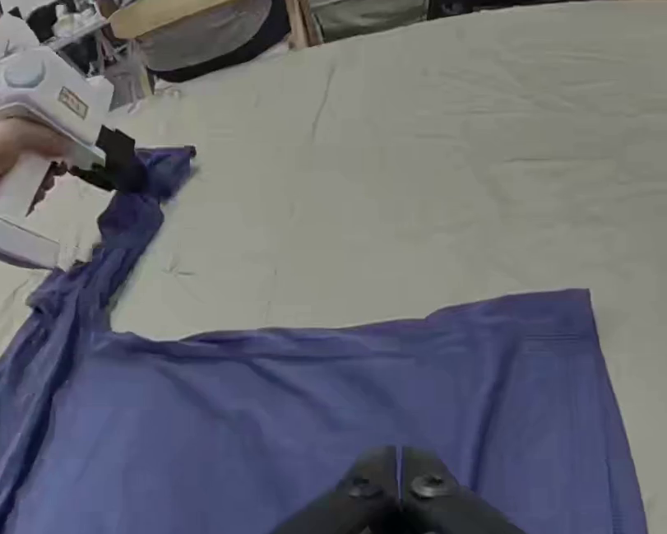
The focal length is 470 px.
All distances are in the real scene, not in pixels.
Operator: How far is the point at (486, 454) from the point at (338, 246)? A rough figure will do. Use a full sentence.
Robot: distance from the point at (486, 454) to the point at (338, 246) is roughly 211 millimeters
Operator: For the log: distance between the point at (69, 280) and the point at (291, 472)? A rough figure will do. Use a full sentence.
Robot: The Euclidean distance from the point at (69, 280) to the point at (291, 472) measures 350 millimeters.
Operator: I'm checking: the point at (596, 426) further than 100 millimeters from the camera? Answer yes or no.
Robot: Yes.
Operator: Can you tell me whether the point at (570, 90) or the point at (191, 435) is closer to the camera? Use a full sentence.
Robot: Out of the point at (570, 90) and the point at (191, 435), closest to the camera is the point at (191, 435).
Operator: What is the distance between the camera and the point at (291, 472)? A rough figure will do. Use a full sentence.
Robot: The point at (291, 472) appears at a camera distance of 241 millimeters.
